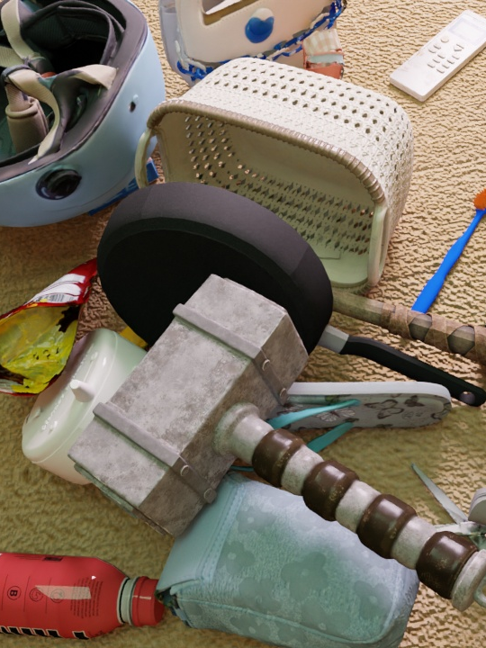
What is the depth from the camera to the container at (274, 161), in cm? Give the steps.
Edge pixels: (154, 108), (387, 256)
Actual size across the line of sight: about 25.7 cm
Apparent size = sqrt((387 - 154)^2 + (256 - 108)^2) = 276 px
Focal length: about 830 px
Distance = focal length * actual size / apparent size = 830 * 25.7 / 276 = 77.3 cm
